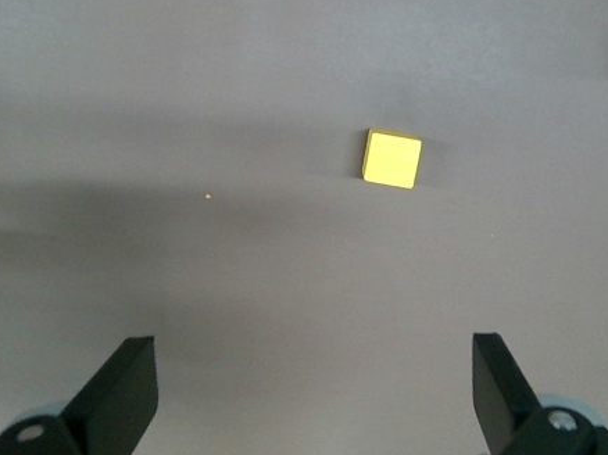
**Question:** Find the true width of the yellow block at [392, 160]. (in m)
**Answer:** It measures about 0.051 m.

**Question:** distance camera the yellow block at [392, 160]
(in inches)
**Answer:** Maybe 20.7 in.

